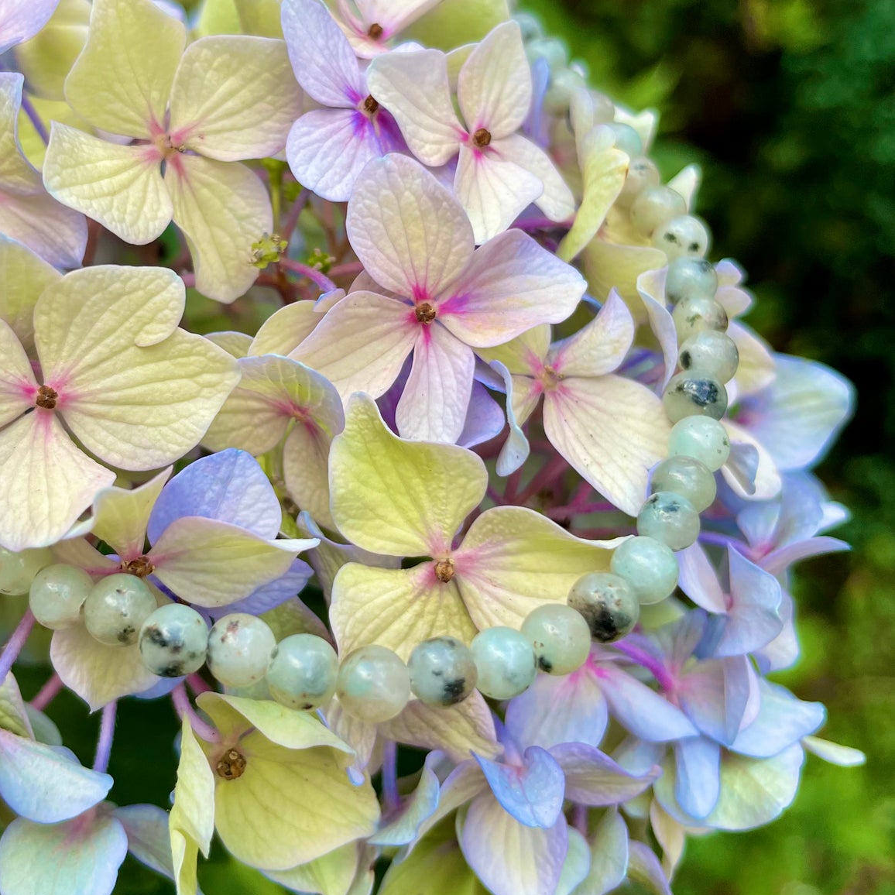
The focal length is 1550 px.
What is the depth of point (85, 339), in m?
0.166
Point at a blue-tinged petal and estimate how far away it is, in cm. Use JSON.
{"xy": [219, 495], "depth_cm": 16.3}
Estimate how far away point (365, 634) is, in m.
0.165
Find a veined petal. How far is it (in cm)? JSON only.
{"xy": [150, 399], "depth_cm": 16.5}
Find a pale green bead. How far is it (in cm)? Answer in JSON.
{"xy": [372, 684], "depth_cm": 15.9}
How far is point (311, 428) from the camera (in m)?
0.174
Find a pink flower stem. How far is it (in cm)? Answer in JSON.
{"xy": [0, 668], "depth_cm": 16.6}
